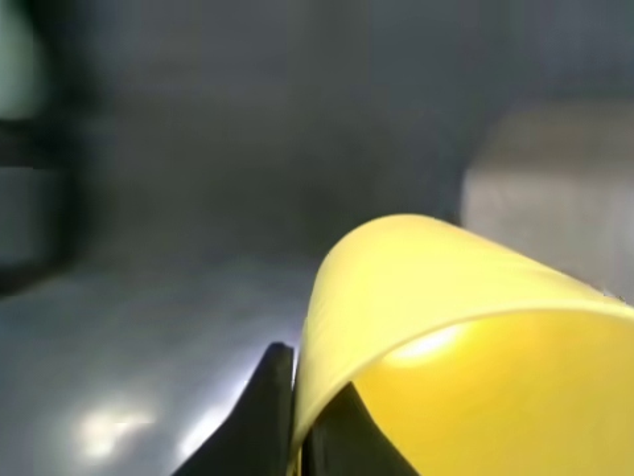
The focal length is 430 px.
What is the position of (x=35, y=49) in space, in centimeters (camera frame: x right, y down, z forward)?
(-19.1, -12.7, 27.1)

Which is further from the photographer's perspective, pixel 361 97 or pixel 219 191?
pixel 361 97

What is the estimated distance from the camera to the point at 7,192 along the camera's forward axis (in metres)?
0.254

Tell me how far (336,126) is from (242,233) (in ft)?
0.333

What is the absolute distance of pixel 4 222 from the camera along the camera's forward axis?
25.2 centimetres

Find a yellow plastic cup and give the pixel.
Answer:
(498, 357)

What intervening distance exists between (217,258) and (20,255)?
123 mm

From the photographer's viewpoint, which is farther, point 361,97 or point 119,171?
point 361,97

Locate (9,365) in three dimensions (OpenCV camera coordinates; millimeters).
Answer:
(-189, 79, 245)

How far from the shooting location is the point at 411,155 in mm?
315

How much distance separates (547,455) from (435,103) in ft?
0.884

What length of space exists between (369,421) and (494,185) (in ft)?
0.955

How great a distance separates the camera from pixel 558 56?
35.3 centimetres

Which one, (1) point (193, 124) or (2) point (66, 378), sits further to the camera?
(1) point (193, 124)

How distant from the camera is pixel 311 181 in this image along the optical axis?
0.975 ft

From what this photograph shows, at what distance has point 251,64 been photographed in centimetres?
30.1

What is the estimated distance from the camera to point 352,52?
0.317 m

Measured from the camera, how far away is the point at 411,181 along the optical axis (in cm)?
31.2
